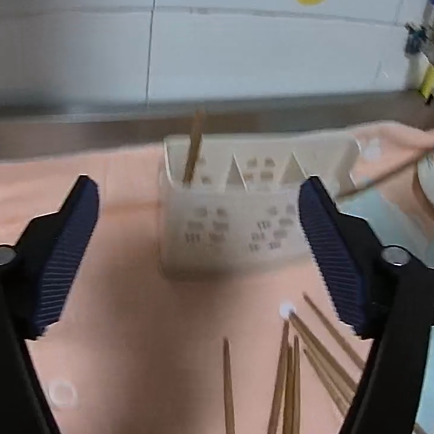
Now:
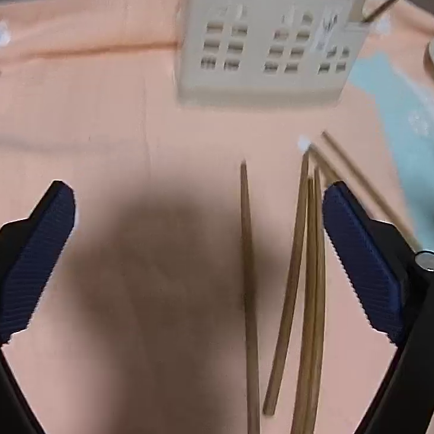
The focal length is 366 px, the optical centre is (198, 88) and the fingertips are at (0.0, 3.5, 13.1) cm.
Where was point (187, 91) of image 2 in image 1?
[171, 268]
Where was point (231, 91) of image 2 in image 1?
[214, 267]
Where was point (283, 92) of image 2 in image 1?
[266, 261]
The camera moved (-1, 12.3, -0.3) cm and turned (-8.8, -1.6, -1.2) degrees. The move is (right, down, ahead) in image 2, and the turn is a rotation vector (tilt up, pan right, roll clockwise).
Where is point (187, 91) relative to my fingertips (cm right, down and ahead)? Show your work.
Match in image 1: (171, 268)
Lens distortion: too large to triangulate
Estimated depth ≈ 36.4 cm
Right of the camera = (x - centre x) * depth / focal length = (187 - 198) * 36.4 / 366 = -1.1 cm
Down from the camera = (y - centre y) * depth / focal length = (91 - 88) * 36.4 / 366 = 0.3 cm
From the fingertips = (right, down, depth) - fingertips = (-1.1, 0.3, 36.4) - (0.0, 3.5, 13.1) = (-1.1, -3.2, 23.3) cm
Between the fingers? no
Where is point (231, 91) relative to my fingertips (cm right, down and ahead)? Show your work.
Match in image 1: (214, 267)
Lens distortion: too large to triangulate
Estimated depth ≈ 36.3 cm
Right of the camera = (x - centre x) * depth / focal length = (231 - 198) * 36.3 / 366 = 3.3 cm
Down from the camera = (y - centre y) * depth / focal length = (91 - 88) * 36.3 / 366 = 0.3 cm
From the fingertips = (right, down, depth) - fingertips = (3.3, 0.3, 36.3) - (0.0, 3.5, 13.1) = (3.3, -3.2, 23.2) cm
Between the fingers? no
